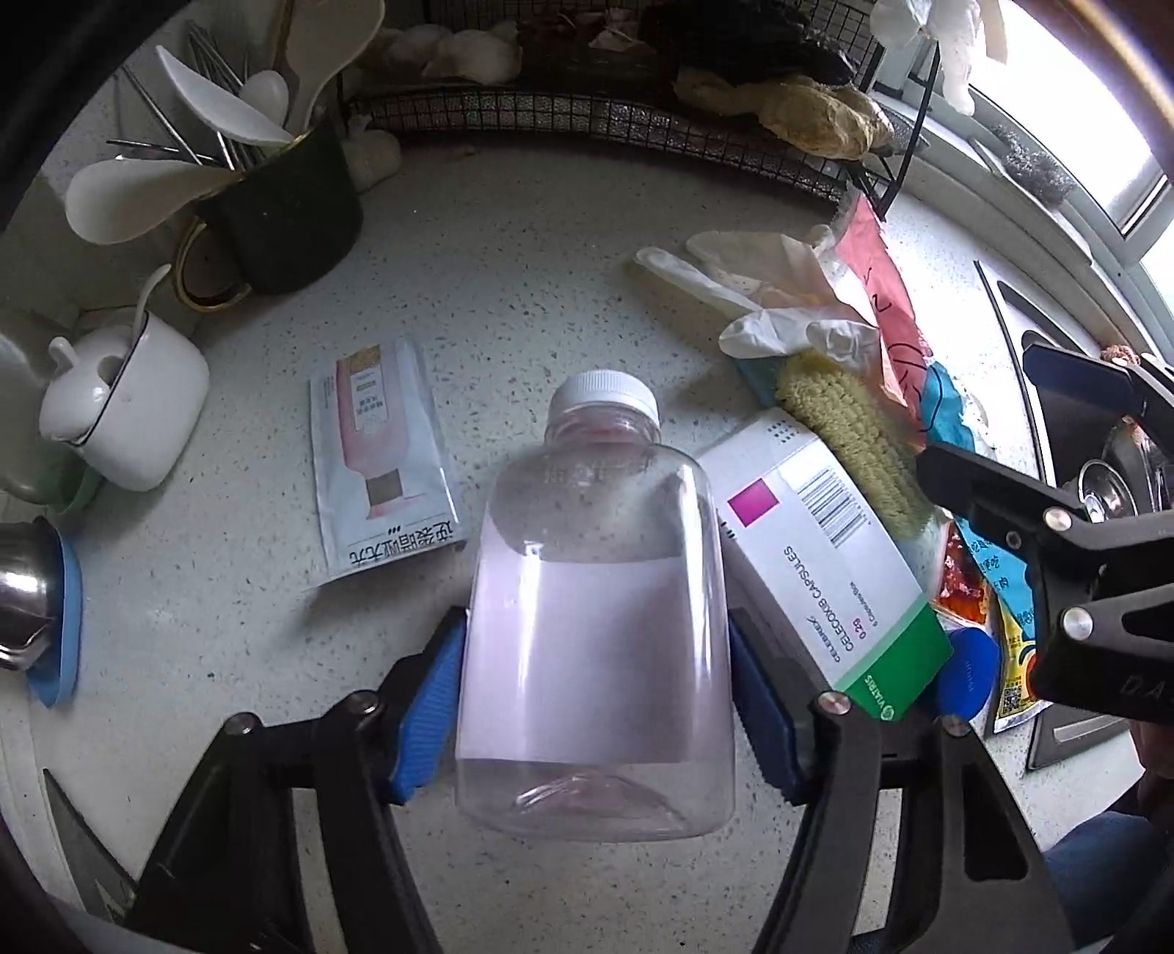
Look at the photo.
In the picture, would the bottle be moved right or left to get to the capsule box at x=830, y=573?

right

Quick check: is the bottle more than 27 mm wide? Return a boolean.

true

does moving the capsule box at x=830, y=573 to the bottle mean bringing it closer to the camera or farther from the camera?

closer

